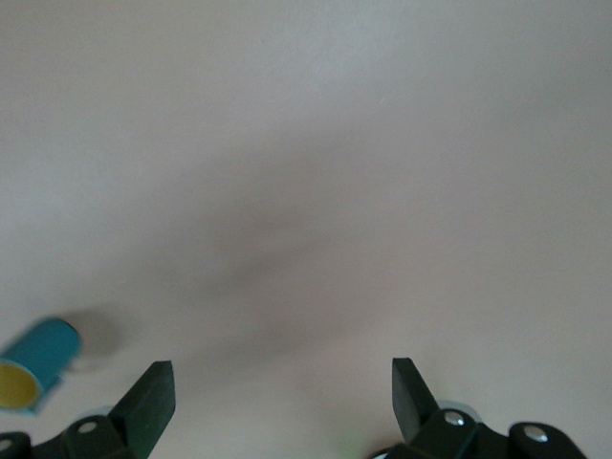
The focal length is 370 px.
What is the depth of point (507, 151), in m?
0.461
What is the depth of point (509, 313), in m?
0.546
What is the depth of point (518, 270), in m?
0.521
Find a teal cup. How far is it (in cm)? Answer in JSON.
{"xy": [34, 360], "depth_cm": 46.3}
